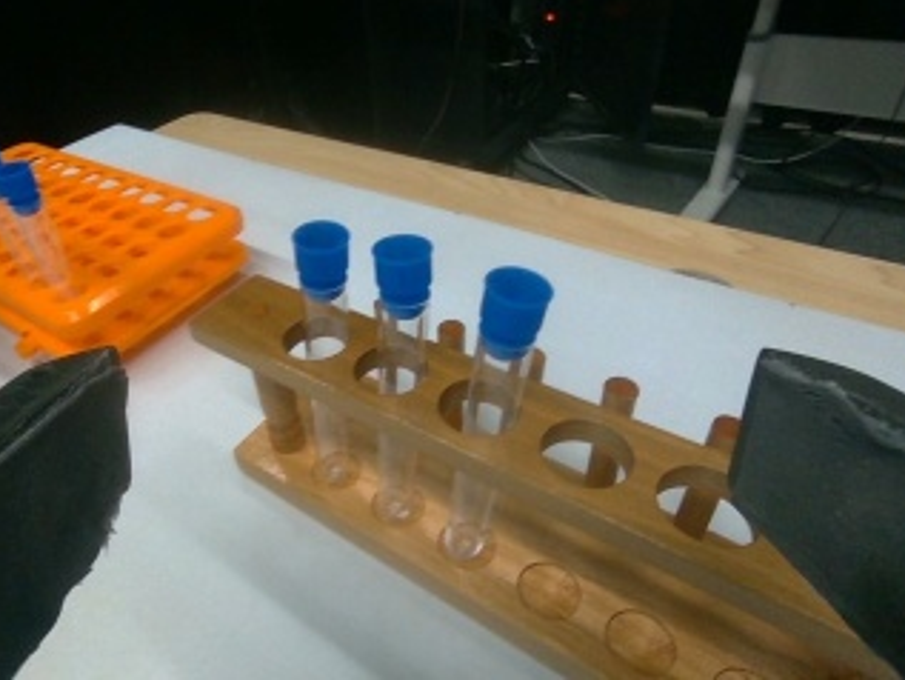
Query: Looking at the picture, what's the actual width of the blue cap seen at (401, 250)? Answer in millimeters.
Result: approx. 14 mm
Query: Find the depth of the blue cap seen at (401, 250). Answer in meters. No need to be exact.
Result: approx. 0.17 m
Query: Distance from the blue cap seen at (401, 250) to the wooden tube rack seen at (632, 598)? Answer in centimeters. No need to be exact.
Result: approx. 14 cm
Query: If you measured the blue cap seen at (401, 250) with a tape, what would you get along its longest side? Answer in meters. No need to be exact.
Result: approx. 0.02 m
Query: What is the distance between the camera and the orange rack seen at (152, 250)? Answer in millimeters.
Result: approx. 341 mm
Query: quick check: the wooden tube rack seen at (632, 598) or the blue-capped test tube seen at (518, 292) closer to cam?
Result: the blue-capped test tube
